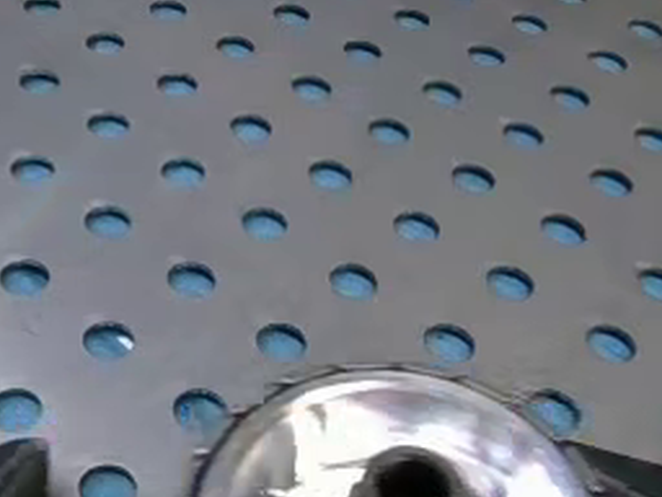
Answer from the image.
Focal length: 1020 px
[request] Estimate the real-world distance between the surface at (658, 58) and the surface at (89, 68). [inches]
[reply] Just about 3.8 inches.
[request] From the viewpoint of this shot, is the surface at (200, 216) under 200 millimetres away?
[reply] Yes
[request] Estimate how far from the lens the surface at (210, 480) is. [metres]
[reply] Its depth is about 0.086 metres.
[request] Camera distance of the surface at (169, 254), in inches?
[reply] I'd estimate 5.2 inches.
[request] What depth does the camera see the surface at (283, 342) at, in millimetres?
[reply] Depth: 127 millimetres.
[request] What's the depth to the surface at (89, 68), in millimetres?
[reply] Approximately 160 millimetres.
